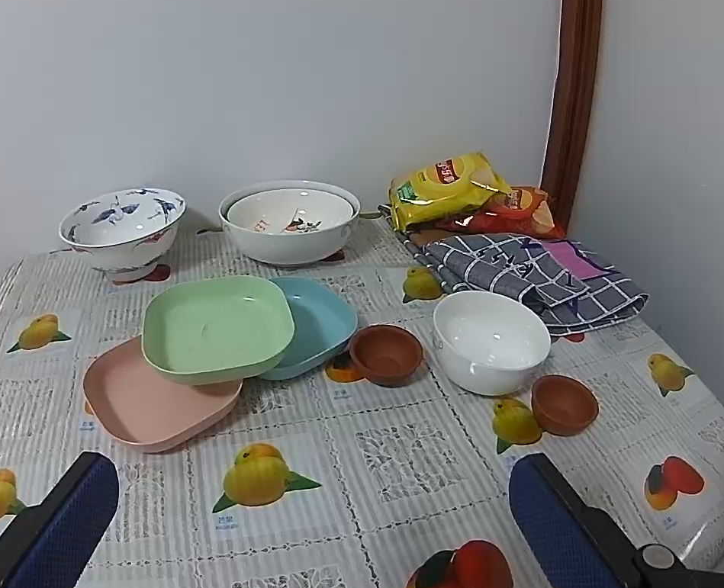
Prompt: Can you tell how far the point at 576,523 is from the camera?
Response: It's roughly 8.2 cm from the lens.

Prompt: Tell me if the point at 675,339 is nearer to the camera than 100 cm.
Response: Yes.

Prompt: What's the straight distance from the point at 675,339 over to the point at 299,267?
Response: Estimated: 61.7 cm.

